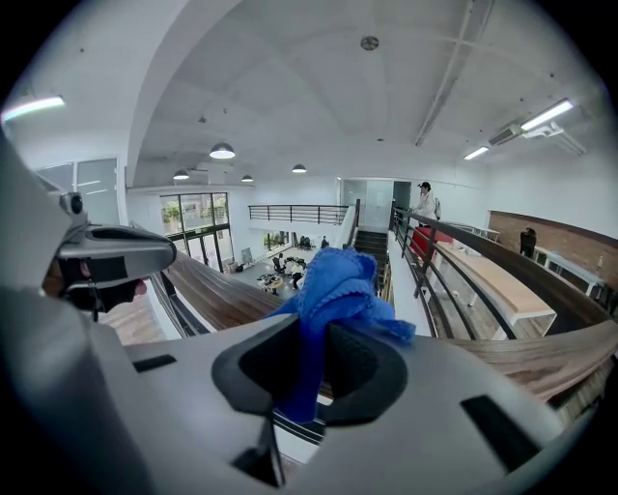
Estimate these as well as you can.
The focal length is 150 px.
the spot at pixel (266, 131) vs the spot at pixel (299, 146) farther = spot at pixel (299, 146)
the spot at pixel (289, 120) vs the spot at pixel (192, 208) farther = spot at pixel (192, 208)
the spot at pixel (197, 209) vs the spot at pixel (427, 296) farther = spot at pixel (197, 209)
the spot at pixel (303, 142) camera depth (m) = 5.0
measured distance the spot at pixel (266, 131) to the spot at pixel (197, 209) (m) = 4.9
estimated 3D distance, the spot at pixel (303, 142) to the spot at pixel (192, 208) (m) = 5.8
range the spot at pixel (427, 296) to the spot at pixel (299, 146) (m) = 6.5
